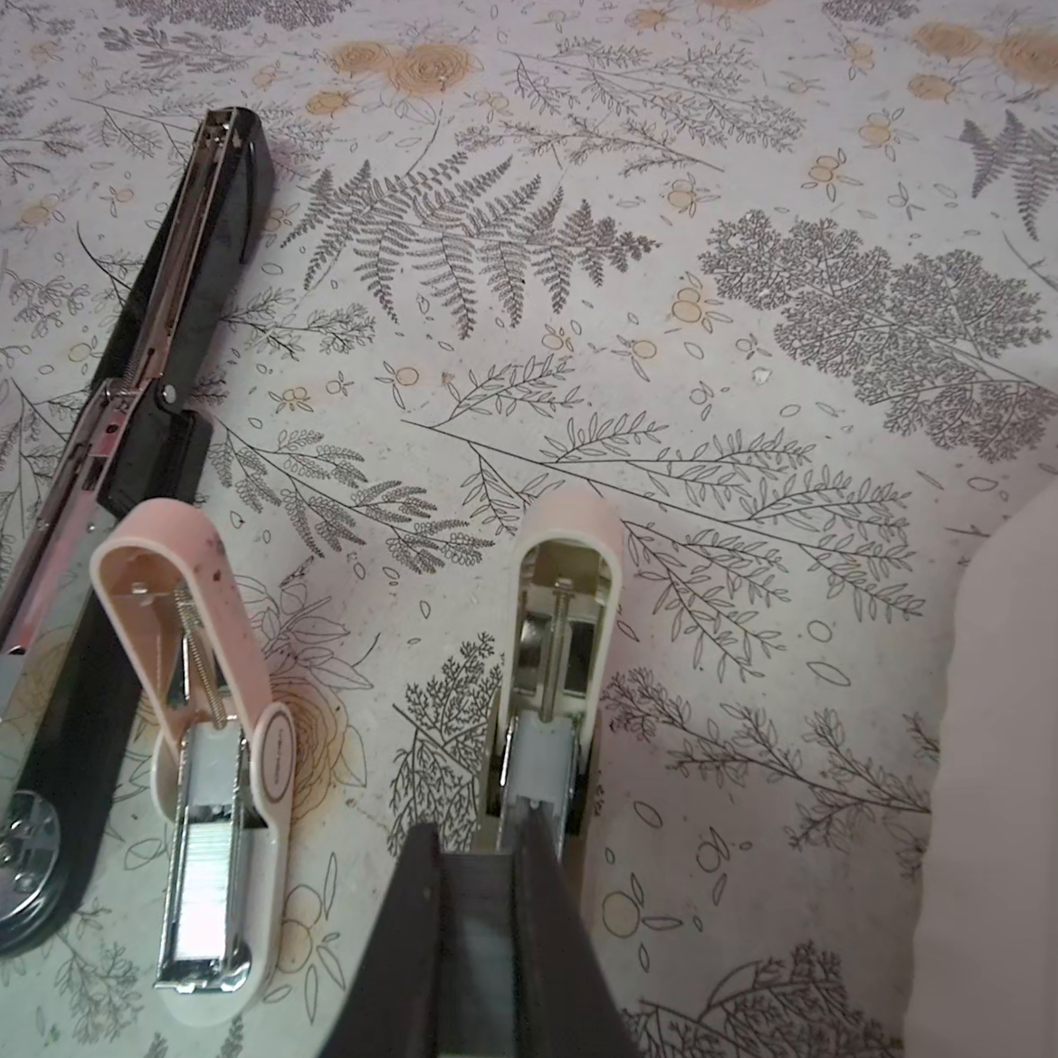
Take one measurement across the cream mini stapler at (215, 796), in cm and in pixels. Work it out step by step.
Physical size ~ 11.0 cm
Edges: (169, 500), (248, 1005)
Apparent size = sqrt((248 - 169)**2 + (1005 - 500)**2) = 511 px
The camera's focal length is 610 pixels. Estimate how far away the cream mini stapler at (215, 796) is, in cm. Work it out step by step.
Depth = focal length * physical size / apparent size = 610 * 11.0 / 511 = 13.1 cm
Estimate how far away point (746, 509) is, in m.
0.19
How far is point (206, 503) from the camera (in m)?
0.21
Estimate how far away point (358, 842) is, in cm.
15.9
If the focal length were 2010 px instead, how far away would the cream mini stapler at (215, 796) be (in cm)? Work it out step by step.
Depth = focal length * physical size / apparent size = 2010 * 11.0 / 511 = 43.3 cm
